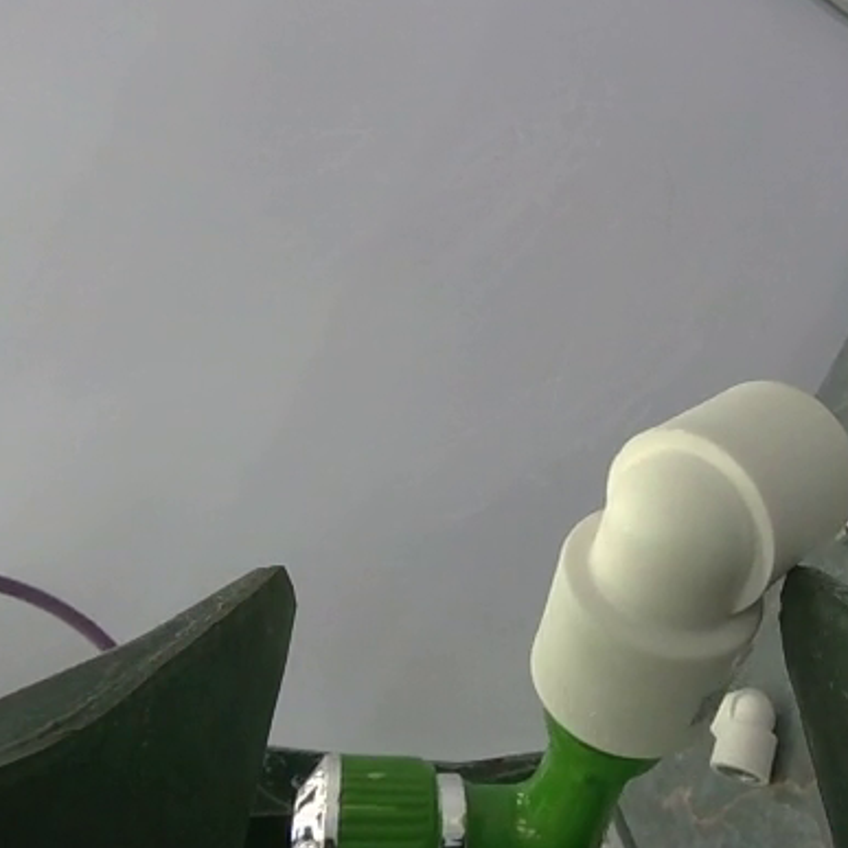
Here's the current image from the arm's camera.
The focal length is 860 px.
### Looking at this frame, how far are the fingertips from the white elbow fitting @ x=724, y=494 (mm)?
35

